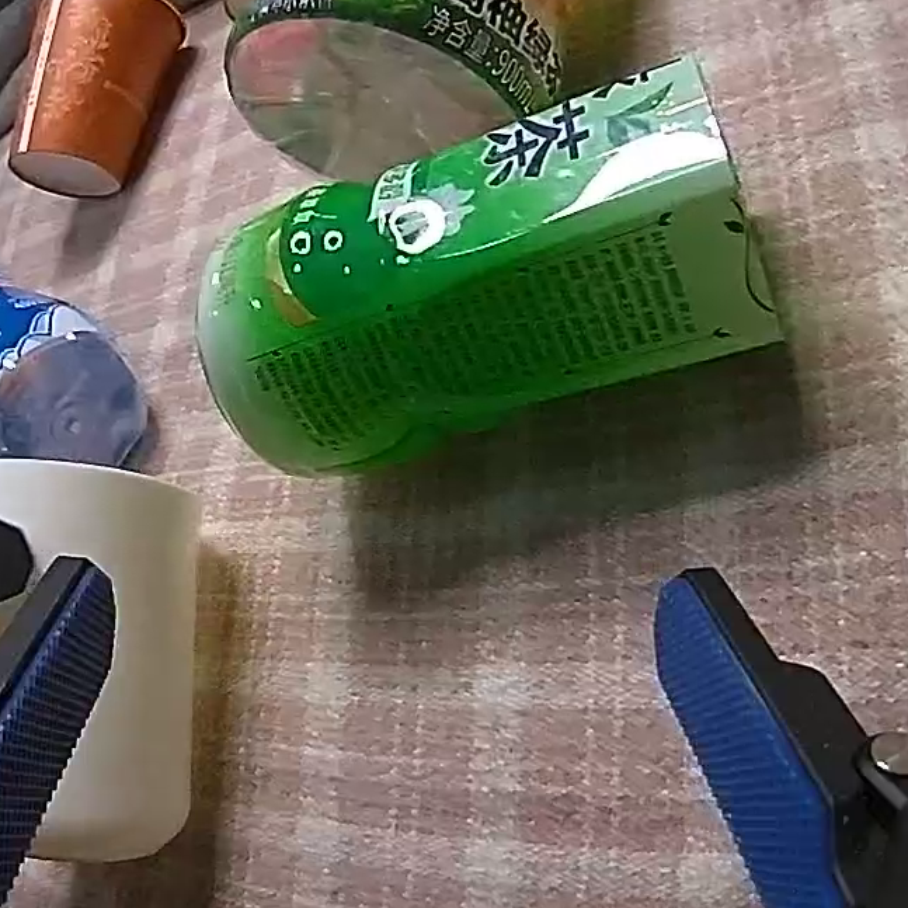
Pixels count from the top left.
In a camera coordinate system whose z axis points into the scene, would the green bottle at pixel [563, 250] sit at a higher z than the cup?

no

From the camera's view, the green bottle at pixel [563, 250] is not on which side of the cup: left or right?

left

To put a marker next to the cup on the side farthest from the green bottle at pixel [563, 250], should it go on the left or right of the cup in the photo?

left

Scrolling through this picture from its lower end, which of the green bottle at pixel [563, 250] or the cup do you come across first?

the green bottle

